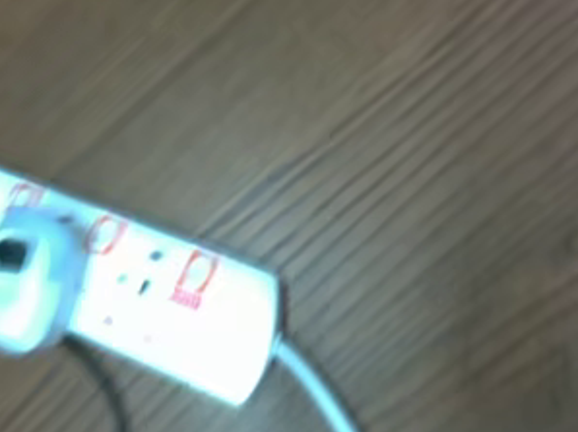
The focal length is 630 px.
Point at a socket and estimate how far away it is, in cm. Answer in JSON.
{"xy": [177, 305], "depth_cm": 31.3}
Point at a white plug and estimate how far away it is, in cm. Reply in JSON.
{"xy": [18, 301], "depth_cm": 30.3}
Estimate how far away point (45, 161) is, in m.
0.373
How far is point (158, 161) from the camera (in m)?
0.355
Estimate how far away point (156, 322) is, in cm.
31.6
